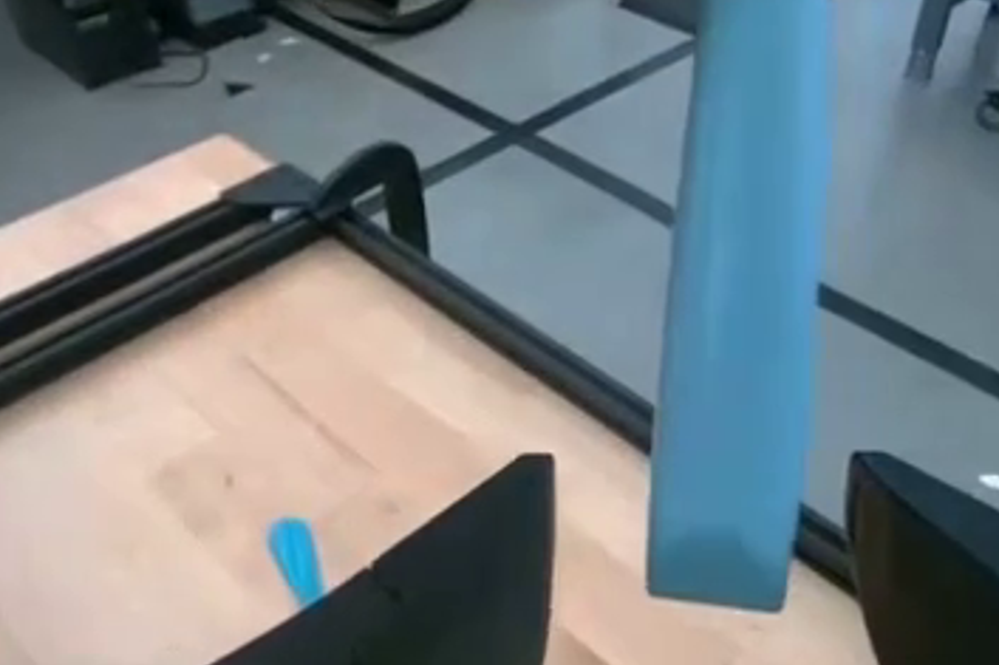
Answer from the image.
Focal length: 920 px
Vertical TCP aim correction toward the light-blue handle at (734, 411) (wrist cam) ... up
